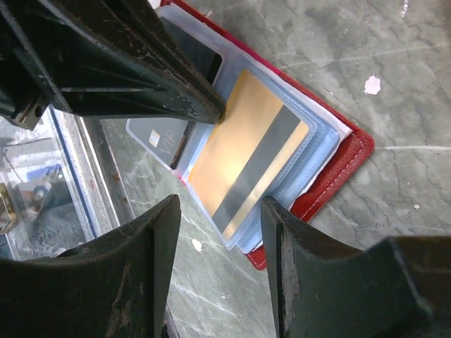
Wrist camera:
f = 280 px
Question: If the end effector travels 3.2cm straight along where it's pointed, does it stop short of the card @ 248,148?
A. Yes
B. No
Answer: B.

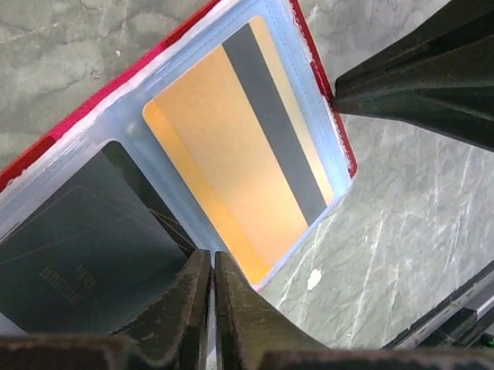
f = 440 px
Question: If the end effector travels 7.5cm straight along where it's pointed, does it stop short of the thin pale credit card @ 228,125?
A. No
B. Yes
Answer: A.

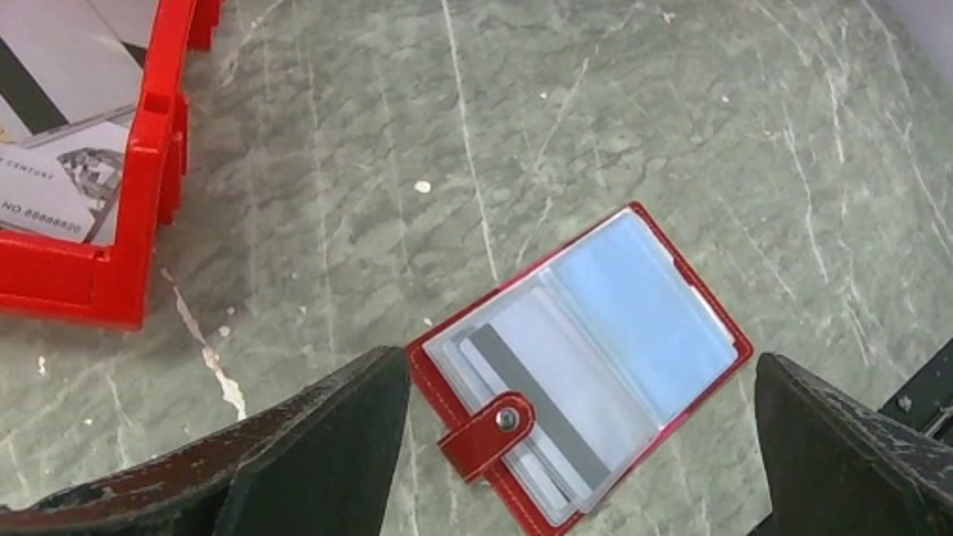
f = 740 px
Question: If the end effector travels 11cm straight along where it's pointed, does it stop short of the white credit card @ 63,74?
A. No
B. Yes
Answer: B.

